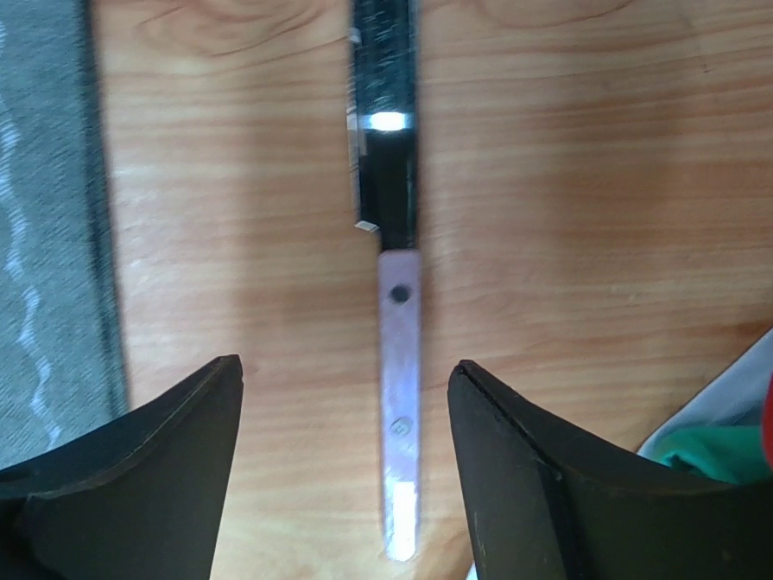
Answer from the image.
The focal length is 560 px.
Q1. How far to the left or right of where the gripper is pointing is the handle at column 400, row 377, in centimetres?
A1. Right 1.8 centimetres.

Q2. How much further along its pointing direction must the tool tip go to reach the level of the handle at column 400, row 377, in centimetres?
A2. 1.4 centimetres.

